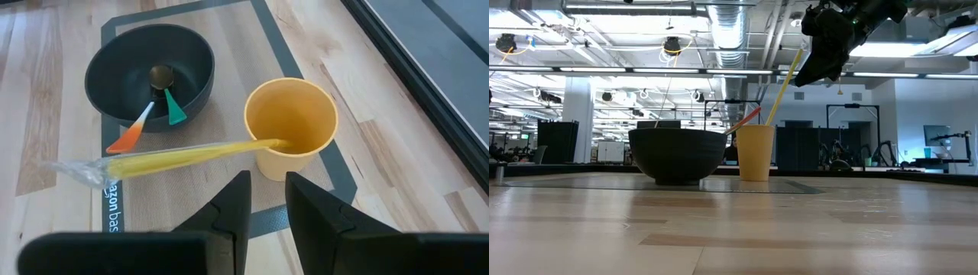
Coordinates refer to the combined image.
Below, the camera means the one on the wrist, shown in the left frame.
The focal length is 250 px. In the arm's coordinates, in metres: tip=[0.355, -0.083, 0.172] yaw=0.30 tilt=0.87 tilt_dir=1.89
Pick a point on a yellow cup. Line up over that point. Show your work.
Yellow cup: at (290, 121)
Going straight down, the gripper lands at: (258, 239)
Offset right in the image ≈ 0.037 m
Offset up in the image ≈ 0.115 m
Image right, in the arm's axes = (cos(yaw), sin(yaw)) = (cos(0.30), sin(0.30)) = (0.955, 0.296)
Image up, in the arm's axes = (-sin(yaw), cos(yaw)) = (-0.296, 0.955)
Move = offset right × image right + offset up × image up = 0.037 × (0.955, 0.296) + 0.115 × (-0.296, 0.955) = (0.001, 0.121) m
New position = tip + move = (0.355, -0.083) + (0.001, 0.121) = (0.356, 0.038) m
Length of the move = √(0.001² + 0.121²) = 0.121 m
Already lined up (within 0.02 m)? 0.121 ≥ 0.02, so no
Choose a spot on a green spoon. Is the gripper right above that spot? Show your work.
Green spoon: at (175, 112)
Going straight down, the gripper lands at: (258, 239)
Offset right in the image ≈ -0.082 m
Offset up in the image ≈ 0.104 m
Image right, in the arm's axes = (cos(yaw), sin(yaw)) = (cos(0.30), sin(0.30)) = (0.955, 0.296)
Image up, in the arm's axes = (-sin(yaw), cos(yaw)) = (-0.296, 0.955)
Move = offset right × image right + offset up × image up = -0.082 × (0.955, 0.296) + 0.104 × (-0.296, 0.955) = (-0.109, 0.075) m
New position = tip + move = (0.355, -0.083) + (-0.109, 0.075) = (0.246, -0.008) m
Length of the move = √((-0.109)² + 0.075²) = 0.132 m
Lined up (within 0.02 m)? 0.132 ≥ 0.02, so no
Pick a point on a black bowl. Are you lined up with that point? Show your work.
Black bowl: at (149, 76)
Going straight down, the gripper lands at: (258, 239)
Offset right in the image ≈ -0.144 m
Offset up in the image ≈ 0.200 m
Image right, in the arm's axes = (cos(yaw), sin(yaw)) = (cos(0.30), sin(0.30)) = (0.955, 0.296)
Image up, in the arm's axes = (-sin(yaw), cos(yaw)) = (-0.296, 0.955)
Move = offset right × image right + offset up × image up = -0.144 × (0.955, 0.296) + 0.200 × (-0.296, 0.955) = (-0.197, 0.148) m
New position = tip + move = (0.355, -0.083) + (-0.197, 0.148) = (0.158, 0.065) m
Length of the move = √((-0.197)² + 0.148²) = 0.246 m
Lined up (within 0.02 m)? 0.246 ≥ 0.02, so no
